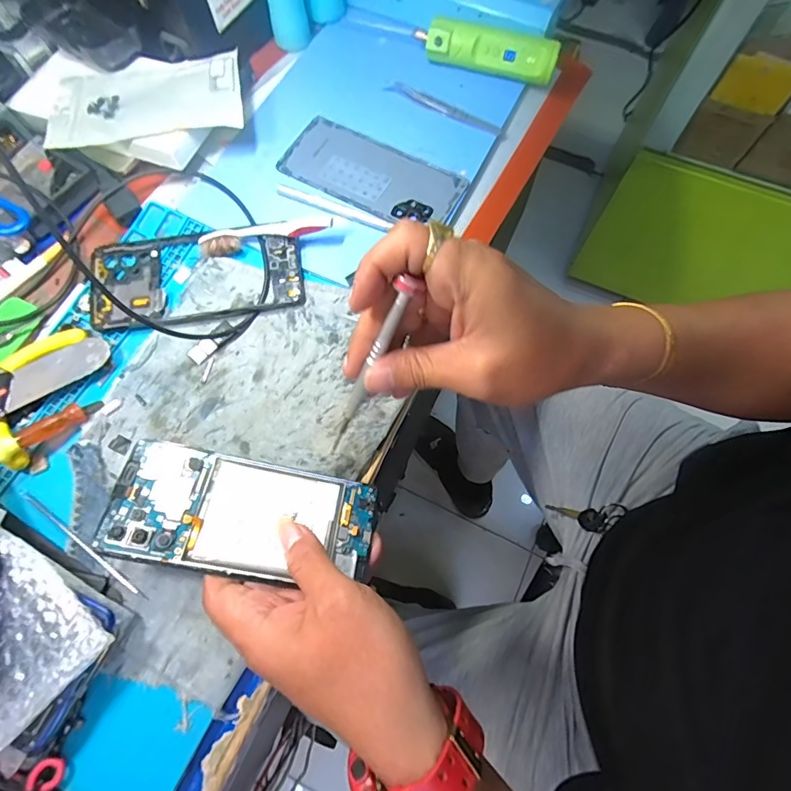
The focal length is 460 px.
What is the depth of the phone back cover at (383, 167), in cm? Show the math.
Opposite edges: (292, 143), (456, 211)
Real span across the view ≈ 15.2 cm
Span in the image = √((456 − 292)² + (211 − 143)²) = 178 px
Distance = focal length × real span / span in the image = 460 × 15.2 / 178 = 39.3 cm
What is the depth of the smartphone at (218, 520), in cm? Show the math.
Opposite edges: (111, 493), (372, 536)
Real span across the view ≈ 16.2 cm
Span in the image = √((372 − 111)² + (536 − 493)²) = 265 px
Distance = focal length × real span / span in the image = 460 × 16.2 / 265 = 28.1 cm
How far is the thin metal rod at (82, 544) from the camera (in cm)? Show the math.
Opposite edges: (24, 494), (144, 600)
Real span across the view ≈ 10.2 cm
Span in the image = √((144 − 24)² + (600 − 494)²) = 160 px
Distance = focal length × real span / span in the image = 460 × 10.2 / 160 = 29.3 cm
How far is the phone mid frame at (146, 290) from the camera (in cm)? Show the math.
Opposite edges: (90, 294), (302, 267)
Real span across the view ≈ 16.5 cm
Span in the image = √((302 − 90)² + (294 − 267)²) = 214 px
Distance = focal length × real span / span in the image = 460 × 16.5 / 214 = 35.5 cm
